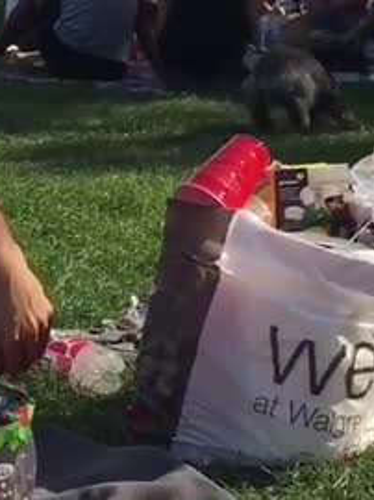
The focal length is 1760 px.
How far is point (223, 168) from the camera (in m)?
3.092
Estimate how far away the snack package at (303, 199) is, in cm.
315.6
